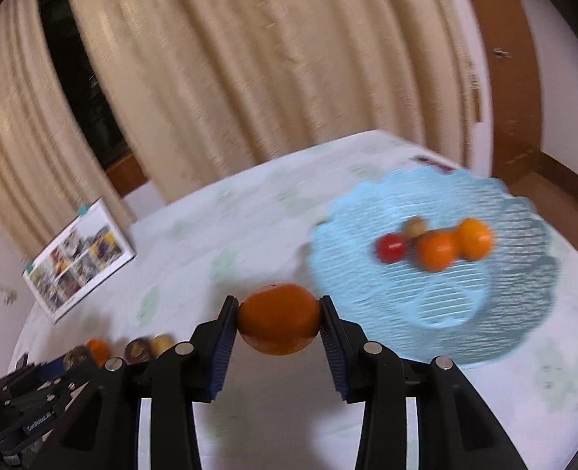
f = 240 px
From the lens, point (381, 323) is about 6.8 in away.
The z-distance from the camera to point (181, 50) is 19.4 in.
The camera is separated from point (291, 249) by 11.4 in.
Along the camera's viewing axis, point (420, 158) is 14.4 in out.
